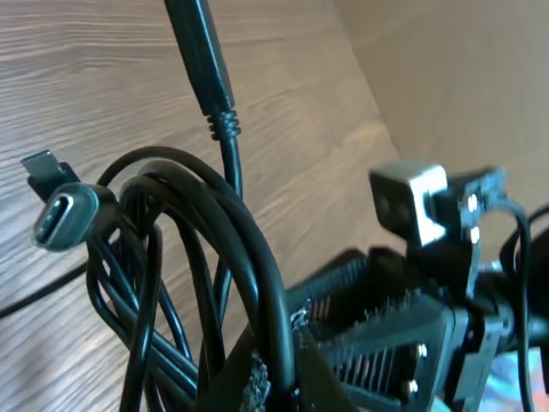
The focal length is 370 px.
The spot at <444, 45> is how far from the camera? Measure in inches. Maybe 29.1 inches.
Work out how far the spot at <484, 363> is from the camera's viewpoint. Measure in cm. Looks like 18.0 centimeters.
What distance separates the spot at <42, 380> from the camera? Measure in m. Somewhere near 0.256 meters.
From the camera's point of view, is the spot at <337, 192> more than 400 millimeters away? yes
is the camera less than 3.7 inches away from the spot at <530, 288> no
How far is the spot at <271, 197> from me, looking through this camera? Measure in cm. 48.8 centimeters.
